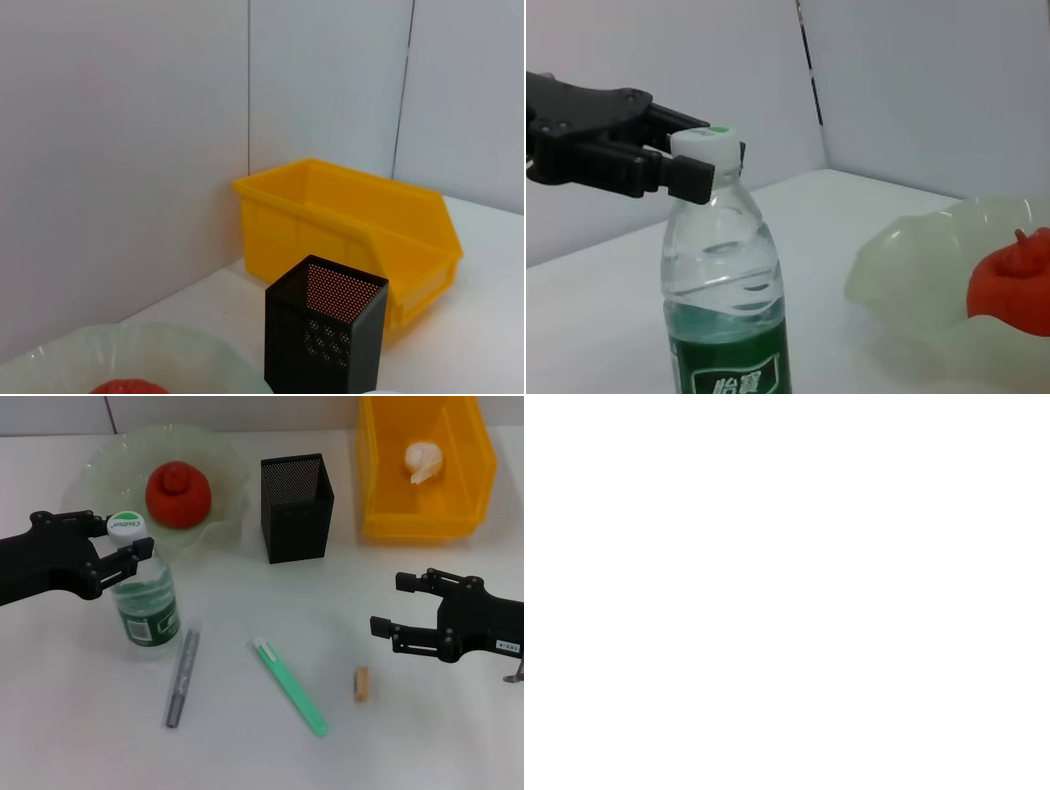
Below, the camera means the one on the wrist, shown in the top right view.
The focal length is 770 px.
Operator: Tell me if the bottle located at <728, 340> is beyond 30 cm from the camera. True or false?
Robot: True.
